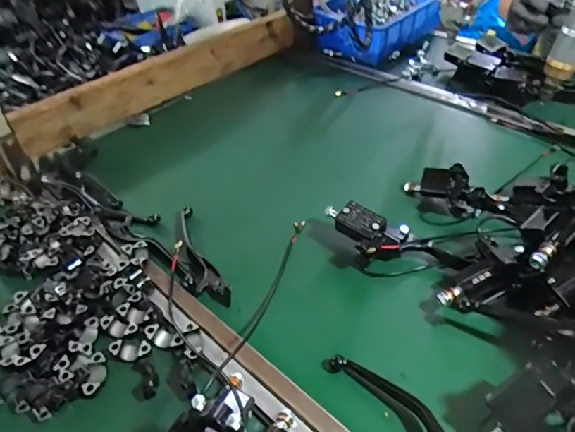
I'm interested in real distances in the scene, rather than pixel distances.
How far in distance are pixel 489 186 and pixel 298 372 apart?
1.344ft

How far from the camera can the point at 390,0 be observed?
46.77 inches

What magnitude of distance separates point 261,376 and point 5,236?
0.420m

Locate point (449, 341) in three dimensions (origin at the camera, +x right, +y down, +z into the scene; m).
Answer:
(0.172, 0.133, 0.488)

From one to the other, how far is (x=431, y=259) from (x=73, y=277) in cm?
44.4

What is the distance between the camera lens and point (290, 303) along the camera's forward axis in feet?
1.716

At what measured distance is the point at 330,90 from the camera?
929 millimetres

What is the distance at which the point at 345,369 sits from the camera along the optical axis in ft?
1.489

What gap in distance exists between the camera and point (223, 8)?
1.160 m

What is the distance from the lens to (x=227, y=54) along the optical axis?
97.3 centimetres

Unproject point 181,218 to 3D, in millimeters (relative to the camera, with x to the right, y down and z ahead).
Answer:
(-150, 4, 647)

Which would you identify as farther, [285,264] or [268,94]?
[268,94]

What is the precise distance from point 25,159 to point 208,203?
30.8cm

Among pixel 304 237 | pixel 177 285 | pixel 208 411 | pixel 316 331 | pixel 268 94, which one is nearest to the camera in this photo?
pixel 208 411

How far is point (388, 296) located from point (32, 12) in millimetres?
1304

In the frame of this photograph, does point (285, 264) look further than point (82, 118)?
No

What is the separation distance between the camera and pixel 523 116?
2.726ft

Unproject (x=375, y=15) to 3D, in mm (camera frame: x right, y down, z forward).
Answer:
(218, -493, 1157)

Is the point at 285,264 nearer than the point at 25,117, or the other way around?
the point at 285,264

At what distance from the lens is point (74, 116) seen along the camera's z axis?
2.599 feet

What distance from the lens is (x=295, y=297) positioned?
1.740 ft

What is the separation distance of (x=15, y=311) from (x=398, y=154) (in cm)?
58.4

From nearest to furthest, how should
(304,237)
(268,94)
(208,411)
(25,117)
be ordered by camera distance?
(208,411) → (304,237) → (25,117) → (268,94)
